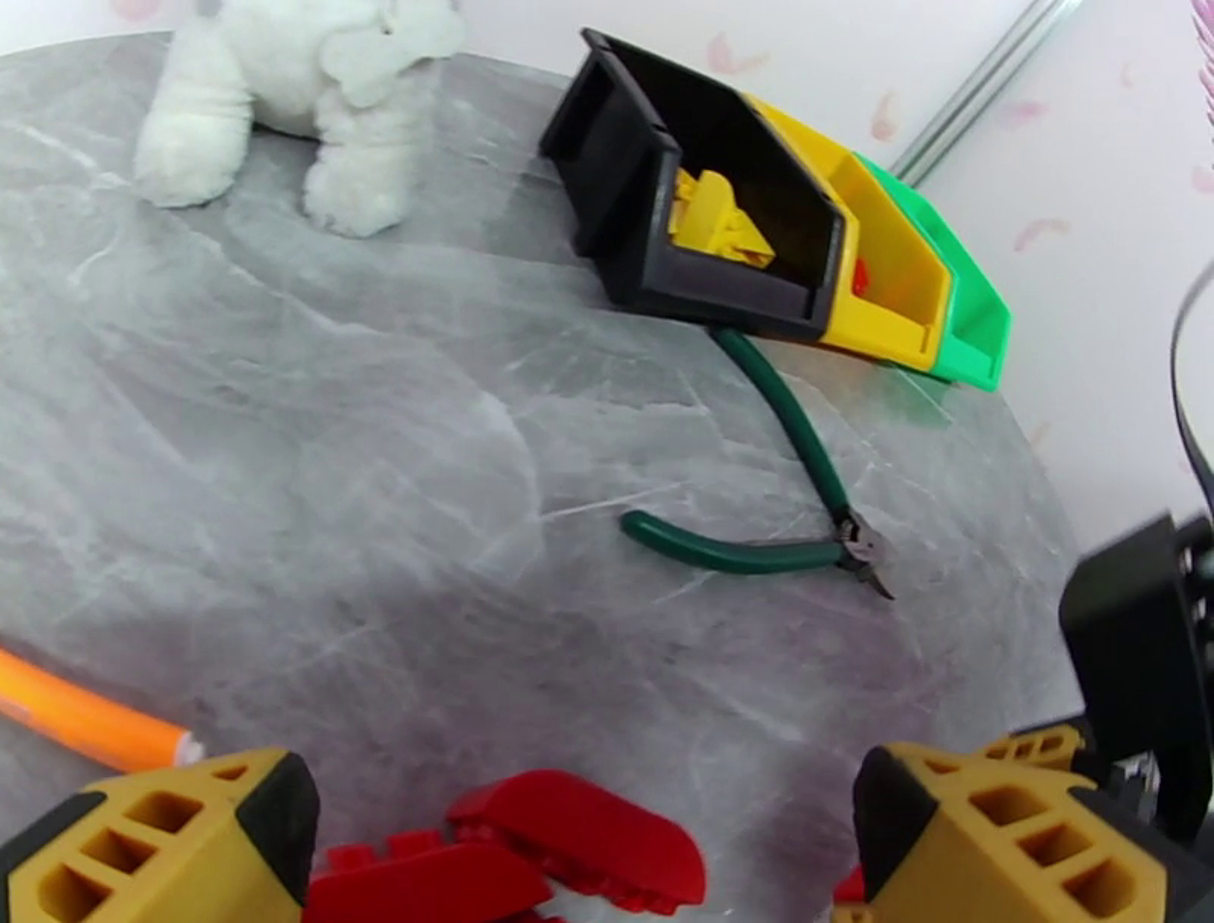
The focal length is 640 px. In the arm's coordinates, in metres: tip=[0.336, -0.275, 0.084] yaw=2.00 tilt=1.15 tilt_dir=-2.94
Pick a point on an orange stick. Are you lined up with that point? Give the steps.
Orange stick: at (84, 723)
Where the gripper would land if lowered straight down: (503, 809)
Error right in the picture ≈ -0.102 m
Error up in the picture ≈ -0.001 m
Picture right, in the arm's axes = (cos(yaw), sin(yaw)) = (cos(2.00), sin(2.00)) = (-0.416, 0.909)
Picture up, in the arm's axes = (-sin(yaw), cos(yaw)) = (-0.909, -0.416)
Move = error right · picture right + error up · picture up = -0.102 · (-0.416, 0.909) + (-0.001) · (-0.909, -0.416) = (0.043, -0.092) m
Goal = tip + move = (0.336, -0.275) + (0.043, -0.092) = (0.379, -0.367) m
Distance to move = √(0.043² + (-0.092)²) = 0.102 m
Lined up (within 0.02 m)? 0.102 ≥ 0.02, so no
